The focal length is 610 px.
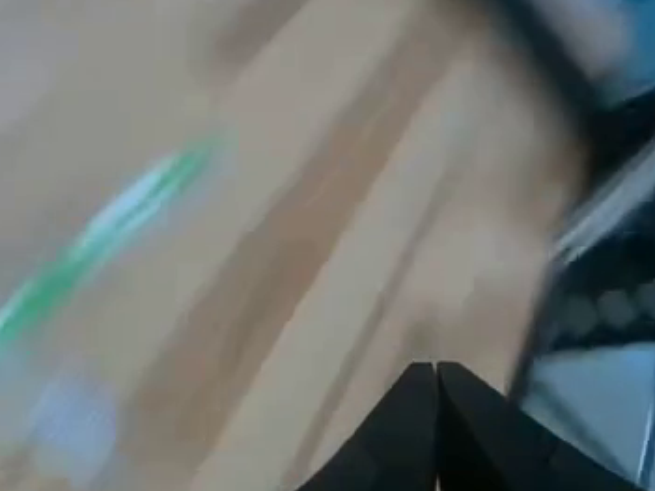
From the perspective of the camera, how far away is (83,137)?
0.825 feet

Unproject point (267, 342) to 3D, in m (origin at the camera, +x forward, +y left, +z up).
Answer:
(0.272, 0.026, -0.044)

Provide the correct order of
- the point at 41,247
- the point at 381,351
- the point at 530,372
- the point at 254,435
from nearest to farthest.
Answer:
the point at 41,247 → the point at 254,435 → the point at 381,351 → the point at 530,372

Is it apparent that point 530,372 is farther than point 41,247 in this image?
Yes

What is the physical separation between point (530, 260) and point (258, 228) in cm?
20.7

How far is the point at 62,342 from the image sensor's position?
226 mm

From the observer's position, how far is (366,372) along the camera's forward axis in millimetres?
298

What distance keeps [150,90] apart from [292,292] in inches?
4.25

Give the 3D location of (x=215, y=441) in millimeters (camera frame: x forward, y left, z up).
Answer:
(247, 45, -80)

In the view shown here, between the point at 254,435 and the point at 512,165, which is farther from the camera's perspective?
the point at 512,165

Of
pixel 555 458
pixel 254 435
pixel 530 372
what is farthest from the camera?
pixel 530 372

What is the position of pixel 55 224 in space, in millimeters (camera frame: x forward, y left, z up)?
(236, 100, 7)

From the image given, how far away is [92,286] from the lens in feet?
0.777

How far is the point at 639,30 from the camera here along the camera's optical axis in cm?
44.0

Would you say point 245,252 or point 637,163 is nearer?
point 245,252

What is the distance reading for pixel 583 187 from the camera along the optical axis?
0.461 metres

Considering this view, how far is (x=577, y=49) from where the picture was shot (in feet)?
1.522

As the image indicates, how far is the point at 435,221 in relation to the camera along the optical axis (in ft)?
1.170

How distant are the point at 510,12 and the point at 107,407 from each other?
38.2cm

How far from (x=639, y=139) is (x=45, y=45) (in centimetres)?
39.4

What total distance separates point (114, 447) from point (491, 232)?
0.845 ft

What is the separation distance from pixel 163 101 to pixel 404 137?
5.70 inches

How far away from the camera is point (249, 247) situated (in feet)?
0.918
